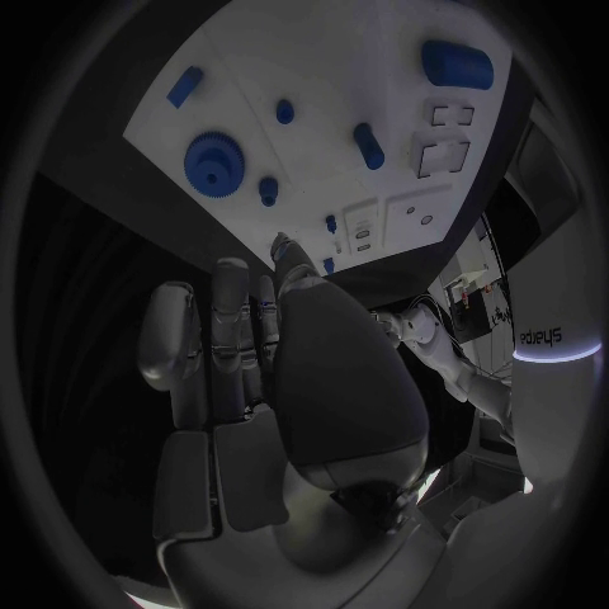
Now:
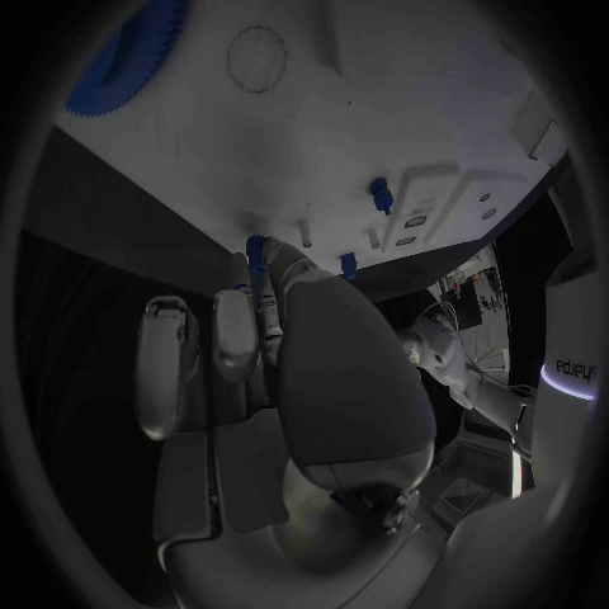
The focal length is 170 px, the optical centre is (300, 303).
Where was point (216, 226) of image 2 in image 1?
[250, 242]
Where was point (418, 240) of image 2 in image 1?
[374, 246]
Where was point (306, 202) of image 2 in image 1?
[294, 230]
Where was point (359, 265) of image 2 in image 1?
[337, 268]
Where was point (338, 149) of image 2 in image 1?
[303, 207]
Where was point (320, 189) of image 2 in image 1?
[299, 224]
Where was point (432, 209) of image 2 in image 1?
[370, 225]
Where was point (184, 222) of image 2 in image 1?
[235, 239]
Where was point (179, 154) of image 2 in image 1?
[238, 212]
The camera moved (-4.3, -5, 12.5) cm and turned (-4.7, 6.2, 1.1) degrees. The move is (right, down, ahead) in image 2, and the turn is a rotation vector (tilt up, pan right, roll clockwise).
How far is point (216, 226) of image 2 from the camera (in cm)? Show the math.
Match in image 1: (250, 242)
Lens distortion: too large to triangulate
Estimated depth ≈ 12.0 cm
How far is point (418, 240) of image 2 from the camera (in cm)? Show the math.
Match in image 1: (374, 246)
Lens distortion: too large to triangulate
Estimated depth ≈ 18.0 cm
